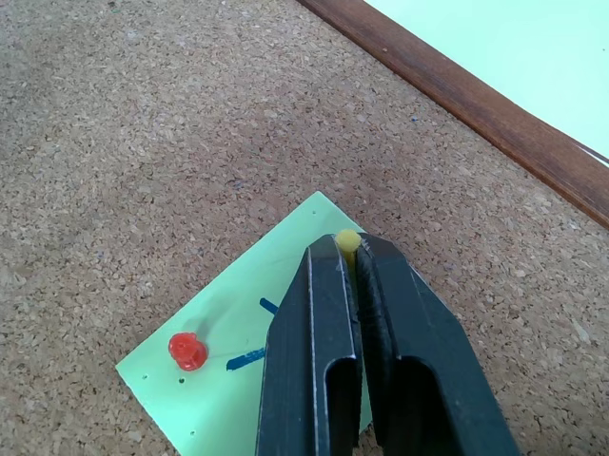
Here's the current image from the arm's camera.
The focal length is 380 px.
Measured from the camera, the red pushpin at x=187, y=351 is 0.087 m away.
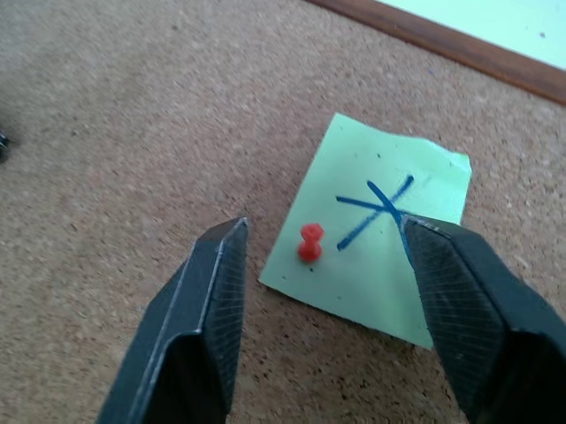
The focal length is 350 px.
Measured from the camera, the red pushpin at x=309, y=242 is 0.105 m away.
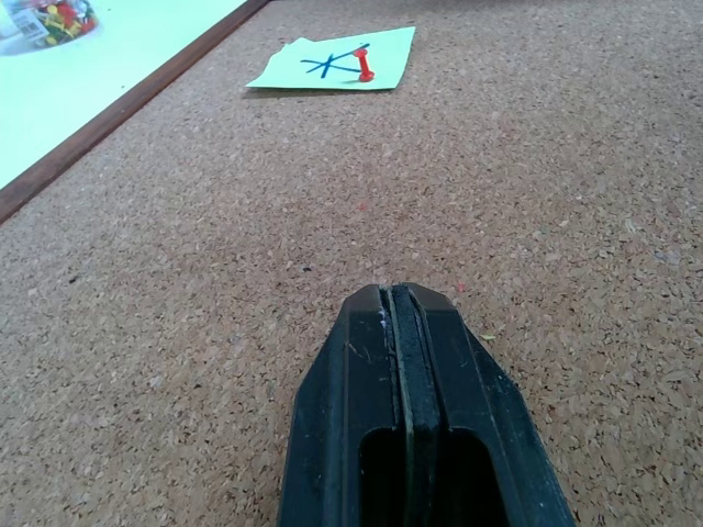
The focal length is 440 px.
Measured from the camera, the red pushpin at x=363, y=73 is 0.195 m away.
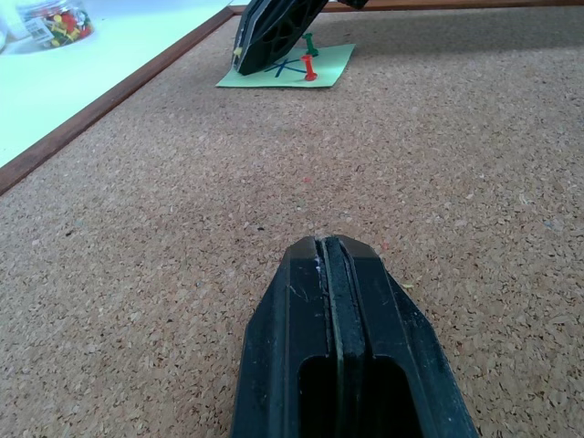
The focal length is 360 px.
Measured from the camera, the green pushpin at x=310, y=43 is 0.226 m away.
